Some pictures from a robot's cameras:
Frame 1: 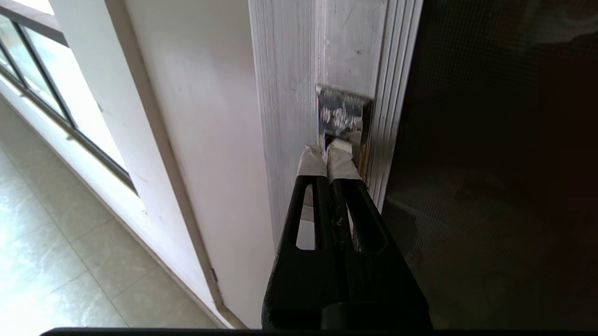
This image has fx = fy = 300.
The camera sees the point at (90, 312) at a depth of one hundred fifty-seven centimetres.
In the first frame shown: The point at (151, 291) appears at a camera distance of one hundred sixty-three centimetres.
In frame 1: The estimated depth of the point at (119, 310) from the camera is one hundred fifty-seven centimetres.
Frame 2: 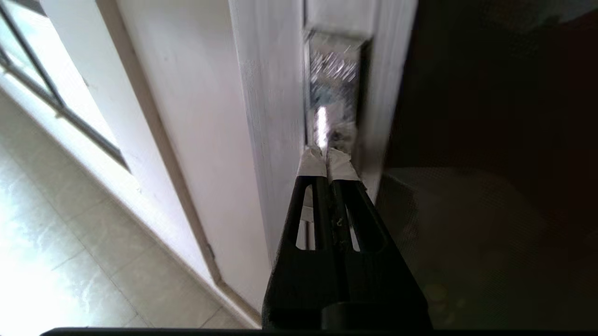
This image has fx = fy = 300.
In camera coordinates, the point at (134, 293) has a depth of one hundred fifty-six centimetres.
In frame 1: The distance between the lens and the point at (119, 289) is one hundred sixty-six centimetres.
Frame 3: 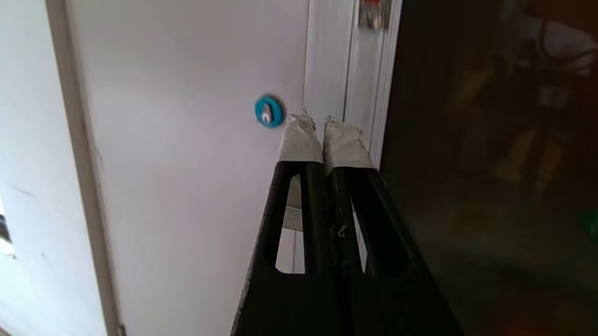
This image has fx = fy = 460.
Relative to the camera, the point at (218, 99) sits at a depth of seventy-two centimetres.
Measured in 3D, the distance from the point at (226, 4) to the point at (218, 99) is fifteen centimetres.
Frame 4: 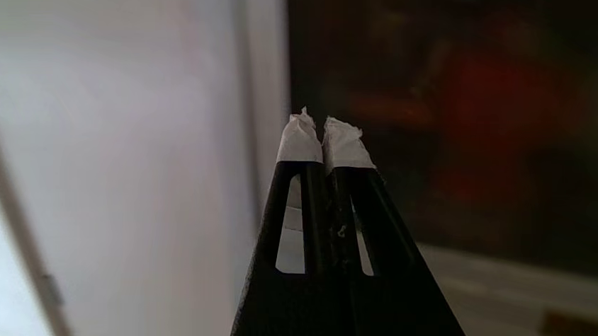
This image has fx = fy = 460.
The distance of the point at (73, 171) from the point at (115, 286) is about thirty centimetres.
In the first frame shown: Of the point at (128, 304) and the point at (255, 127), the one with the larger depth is the point at (128, 304).
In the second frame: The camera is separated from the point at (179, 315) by one hundred forty-six centimetres.
